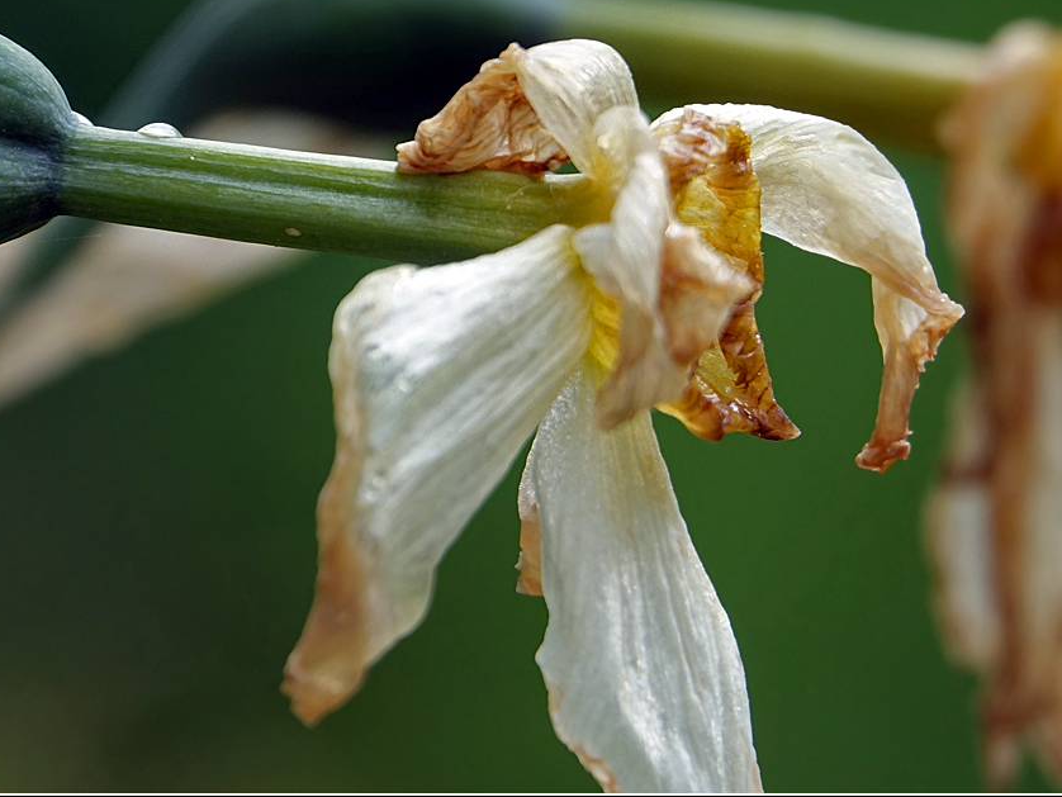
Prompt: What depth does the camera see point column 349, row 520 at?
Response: Somewhere near 85 mm.

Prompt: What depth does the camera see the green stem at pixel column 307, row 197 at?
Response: Somewhere near 88 mm.

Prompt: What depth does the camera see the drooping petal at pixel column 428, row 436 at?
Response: Somewhere near 87 mm.

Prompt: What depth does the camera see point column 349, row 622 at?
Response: Somewhere near 85 mm.

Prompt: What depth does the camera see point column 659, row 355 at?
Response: Somewhere near 88 mm.

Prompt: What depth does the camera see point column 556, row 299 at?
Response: Somewhere near 91 mm.

